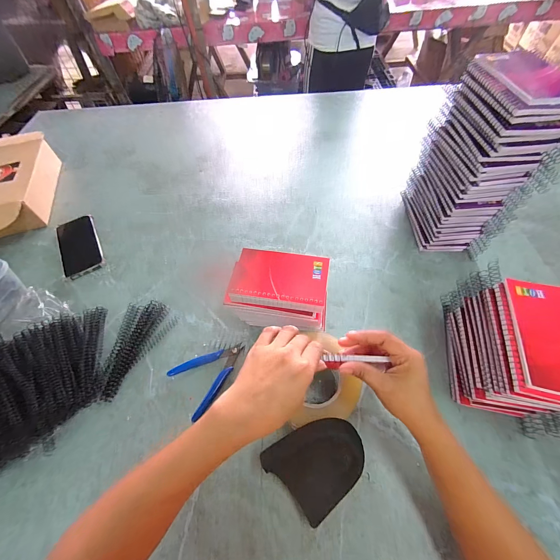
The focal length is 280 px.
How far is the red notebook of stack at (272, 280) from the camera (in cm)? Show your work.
Edge pixels: (232, 274), (326, 286)
Real size across the view ≈ 13.4 cm
Size in pixels = √((326 − 232)² + (286 − 274)²) = 95 px
Distance from the camera = focal length × real size / size in pixels = 280 × 13.4 / 95 = 39.5 cm
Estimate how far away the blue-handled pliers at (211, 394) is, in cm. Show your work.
Edge pixels: (241, 343), (192, 422)
Real size across the view ≈ 15.0 cm
Size in pixels = √((241 − 192)² + (422 − 343)²) = 93 px
Distance from the camera = focal length × real size / size in pixels = 280 × 15.0 / 93 = 45.2 cm
